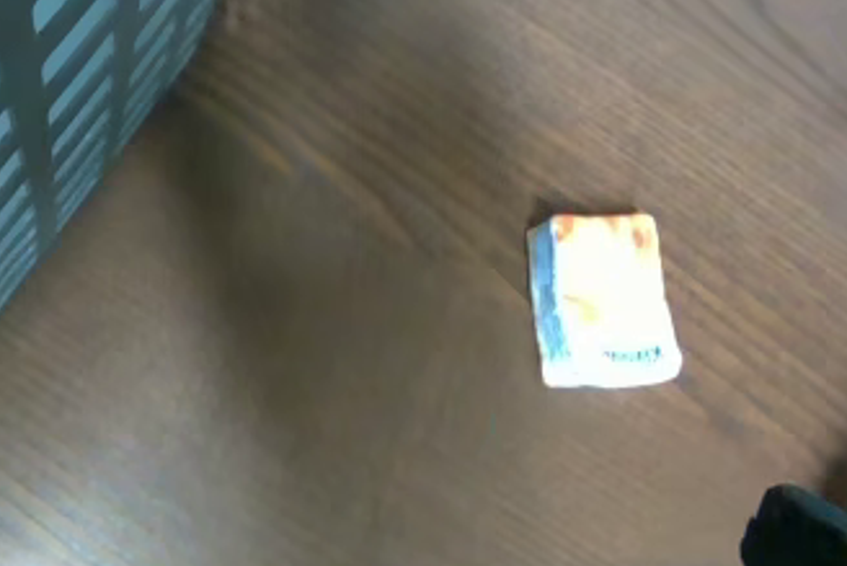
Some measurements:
1. Assuming x increases rightward, does the yellow snack packet located at <608, 350> have a larger x-coordinate than the image's centre pixel?
(A) no (B) yes
B
2. If the yellow snack packet located at <608, 350> were slid straight up to the top edge of the photo, would it still be in the left half?
(A) no (B) yes
A
